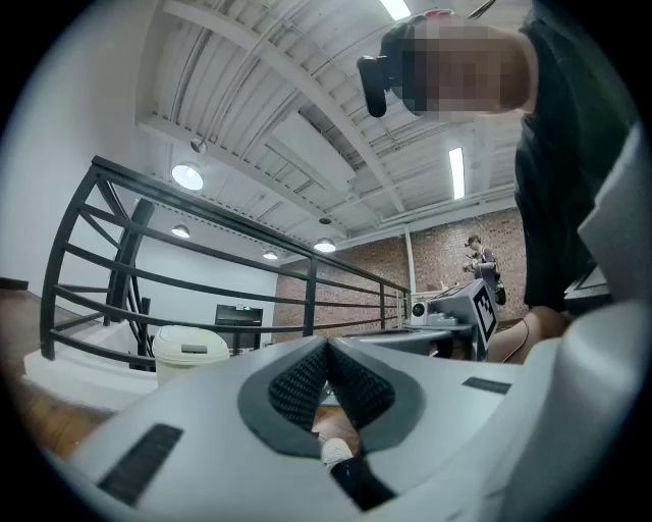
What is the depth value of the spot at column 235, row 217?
0.83 meters
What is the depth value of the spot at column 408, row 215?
3.75 meters
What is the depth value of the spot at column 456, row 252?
3.07 meters
